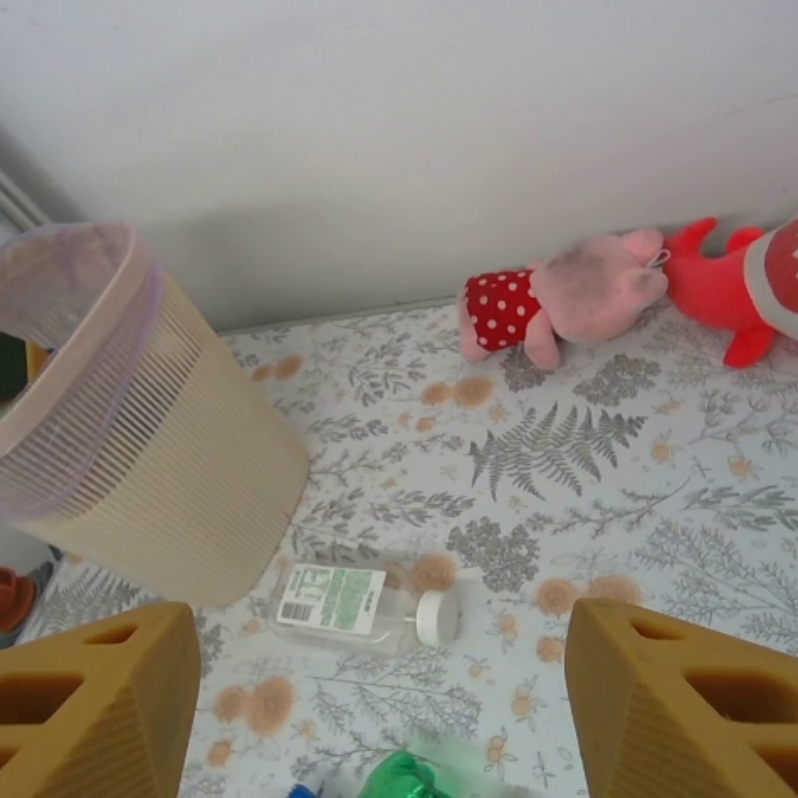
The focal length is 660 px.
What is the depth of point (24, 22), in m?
0.671
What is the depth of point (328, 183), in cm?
72.7
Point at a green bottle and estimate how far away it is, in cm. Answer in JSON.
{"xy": [400, 777], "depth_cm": 42.6}
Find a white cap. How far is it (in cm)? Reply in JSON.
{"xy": [437, 609], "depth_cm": 49.1}
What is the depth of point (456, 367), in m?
0.694
